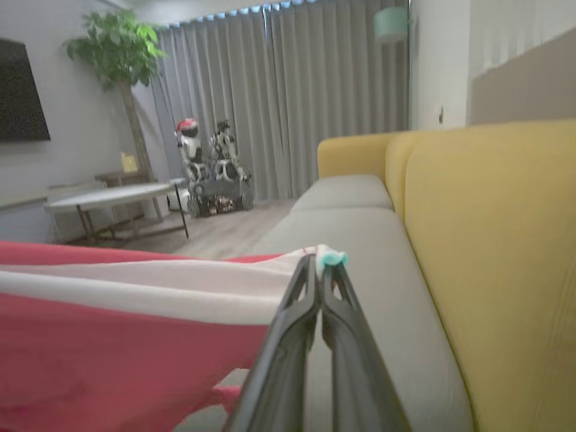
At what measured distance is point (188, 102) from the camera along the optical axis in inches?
148.07

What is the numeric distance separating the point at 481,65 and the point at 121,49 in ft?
9.815

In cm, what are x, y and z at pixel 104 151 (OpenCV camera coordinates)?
(-176.9, -61.7, 306.0)

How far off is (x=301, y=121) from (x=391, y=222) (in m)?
2.679

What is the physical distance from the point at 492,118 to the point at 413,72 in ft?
6.926

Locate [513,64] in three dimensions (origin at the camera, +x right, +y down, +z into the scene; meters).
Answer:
(0.756, -0.512, 0.943)

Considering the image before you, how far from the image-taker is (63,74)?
107.36 inches

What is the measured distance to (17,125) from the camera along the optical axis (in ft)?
7.474

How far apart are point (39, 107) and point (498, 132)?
3.065 metres

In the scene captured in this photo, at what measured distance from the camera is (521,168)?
341 mm

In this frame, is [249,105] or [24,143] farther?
[249,105]

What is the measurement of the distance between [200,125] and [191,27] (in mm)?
1050

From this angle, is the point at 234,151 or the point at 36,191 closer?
the point at 36,191

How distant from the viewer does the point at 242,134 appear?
12.163ft

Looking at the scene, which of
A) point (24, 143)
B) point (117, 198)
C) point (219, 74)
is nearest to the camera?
point (117, 198)

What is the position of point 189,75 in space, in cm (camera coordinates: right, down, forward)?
(-113.5, -163.0, 368.9)

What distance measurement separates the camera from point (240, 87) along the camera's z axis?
358.9cm

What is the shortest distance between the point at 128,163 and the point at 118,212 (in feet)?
1.628

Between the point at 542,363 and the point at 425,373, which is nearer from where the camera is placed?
the point at 542,363

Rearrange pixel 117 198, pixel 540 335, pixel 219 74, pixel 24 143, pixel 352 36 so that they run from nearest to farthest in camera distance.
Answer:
1. pixel 540 335
2. pixel 117 198
3. pixel 24 143
4. pixel 352 36
5. pixel 219 74

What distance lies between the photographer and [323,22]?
3.246 metres

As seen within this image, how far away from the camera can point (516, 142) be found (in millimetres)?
396

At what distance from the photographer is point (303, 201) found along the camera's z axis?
68.42 inches
